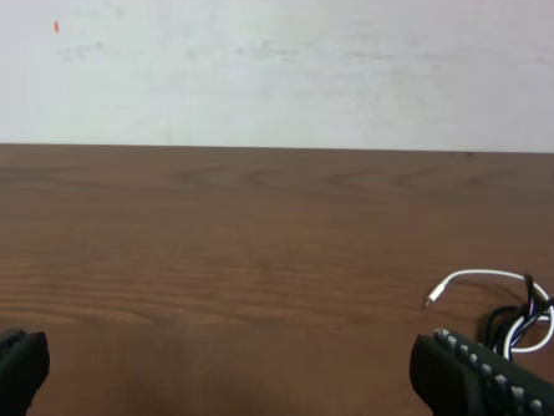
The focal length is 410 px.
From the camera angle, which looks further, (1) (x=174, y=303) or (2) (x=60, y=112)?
(2) (x=60, y=112)

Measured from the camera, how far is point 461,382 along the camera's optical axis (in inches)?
3.06

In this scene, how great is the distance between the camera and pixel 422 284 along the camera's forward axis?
1.293 feet

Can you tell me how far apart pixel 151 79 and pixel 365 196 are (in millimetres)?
331

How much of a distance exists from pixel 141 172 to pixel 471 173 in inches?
18.33

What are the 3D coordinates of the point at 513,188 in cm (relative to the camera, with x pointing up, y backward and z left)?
(2.6, -58.0, -31.6)

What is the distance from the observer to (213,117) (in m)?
0.591

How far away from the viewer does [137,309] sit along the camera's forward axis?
327mm

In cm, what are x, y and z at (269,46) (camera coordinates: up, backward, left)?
(21.8, -55.0, 1.2)

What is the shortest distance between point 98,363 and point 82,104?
0.407m

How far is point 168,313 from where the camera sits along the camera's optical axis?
1.076ft

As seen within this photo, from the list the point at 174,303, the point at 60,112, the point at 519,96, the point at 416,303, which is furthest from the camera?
the point at 519,96

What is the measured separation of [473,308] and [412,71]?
0.360 m

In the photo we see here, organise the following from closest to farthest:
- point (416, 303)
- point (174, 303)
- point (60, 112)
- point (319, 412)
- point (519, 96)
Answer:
point (319, 412), point (174, 303), point (416, 303), point (60, 112), point (519, 96)

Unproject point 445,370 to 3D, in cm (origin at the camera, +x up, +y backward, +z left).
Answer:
(-3.2, -8.4, -3.3)

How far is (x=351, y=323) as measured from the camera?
342 millimetres

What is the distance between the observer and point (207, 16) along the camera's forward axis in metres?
0.519

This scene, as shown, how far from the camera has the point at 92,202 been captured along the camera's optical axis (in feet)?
1.499

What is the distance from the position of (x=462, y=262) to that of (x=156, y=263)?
0.305 meters

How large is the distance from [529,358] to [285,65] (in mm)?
432

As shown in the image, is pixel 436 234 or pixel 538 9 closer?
pixel 436 234

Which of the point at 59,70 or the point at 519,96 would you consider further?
the point at 519,96

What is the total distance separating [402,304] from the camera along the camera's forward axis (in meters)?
0.368
